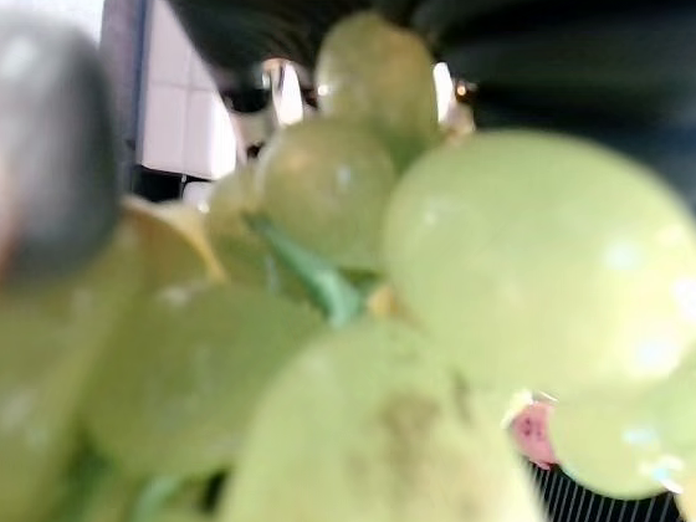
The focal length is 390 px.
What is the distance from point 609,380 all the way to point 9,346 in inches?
3.62

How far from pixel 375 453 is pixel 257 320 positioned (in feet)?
0.12

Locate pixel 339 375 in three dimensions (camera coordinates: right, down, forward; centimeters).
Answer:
(-0.1, 2.3, 7.5)

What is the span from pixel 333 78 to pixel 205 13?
0.03m

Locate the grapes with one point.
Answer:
(449, 275)

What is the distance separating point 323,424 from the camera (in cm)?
6.2

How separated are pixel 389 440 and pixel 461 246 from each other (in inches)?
1.22

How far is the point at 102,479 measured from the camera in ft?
0.25

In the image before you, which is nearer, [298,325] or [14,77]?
[14,77]

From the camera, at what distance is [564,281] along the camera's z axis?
0.04m

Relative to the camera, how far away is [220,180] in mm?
77

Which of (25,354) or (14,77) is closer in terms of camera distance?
(14,77)

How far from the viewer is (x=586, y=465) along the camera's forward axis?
2.51 inches

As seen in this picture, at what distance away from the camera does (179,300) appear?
8.0 cm

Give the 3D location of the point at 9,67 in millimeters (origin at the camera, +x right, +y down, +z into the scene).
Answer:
(-33, -19, 39)

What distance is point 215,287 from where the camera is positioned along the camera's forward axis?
7.9cm

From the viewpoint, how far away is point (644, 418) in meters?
0.06
